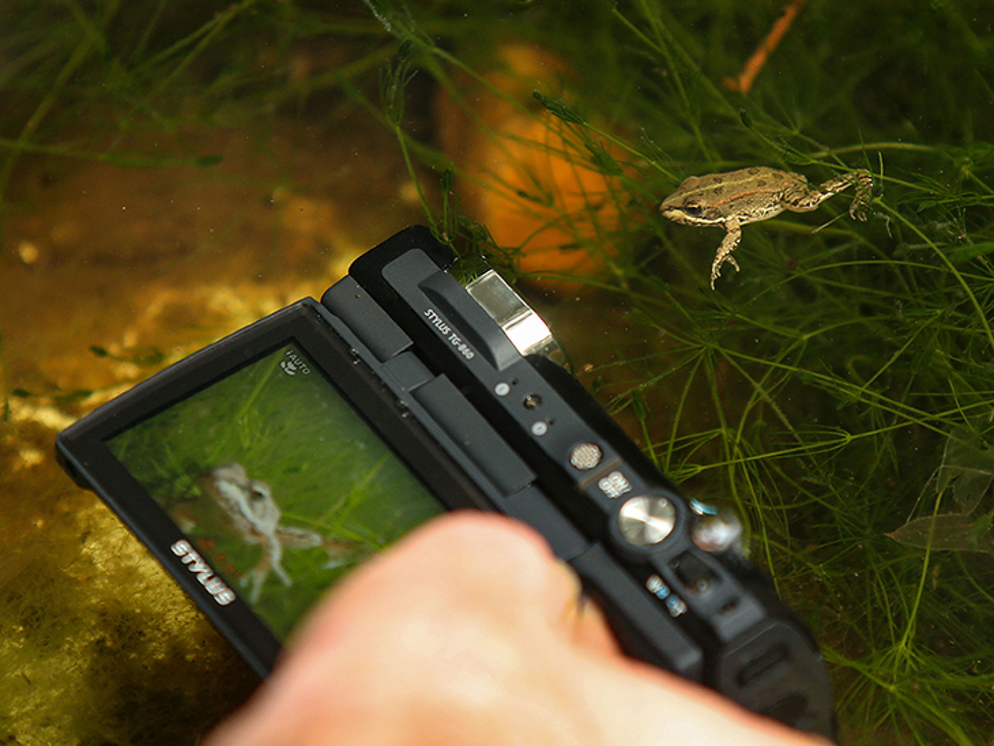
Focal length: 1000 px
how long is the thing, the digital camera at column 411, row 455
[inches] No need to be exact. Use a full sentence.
In the real world, the longest dimension of the digital camera at column 411, row 455 is about 5 inches.
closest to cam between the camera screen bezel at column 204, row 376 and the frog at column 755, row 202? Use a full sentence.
Checking the camera screen bezel at column 204, row 376 against the frog at column 755, row 202, the one with less depth is the camera screen bezel.
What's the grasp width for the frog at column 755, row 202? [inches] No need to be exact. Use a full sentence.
The real width of the frog at column 755, row 202 is roughly 1 inch.
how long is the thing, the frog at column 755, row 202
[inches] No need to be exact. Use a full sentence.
The estimated length of the frog at column 755, row 202 is 2 inches.
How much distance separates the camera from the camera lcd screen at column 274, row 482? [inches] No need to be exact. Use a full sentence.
The camera lcd screen at column 274, row 482 lies at roughly 7 inches from the camera.
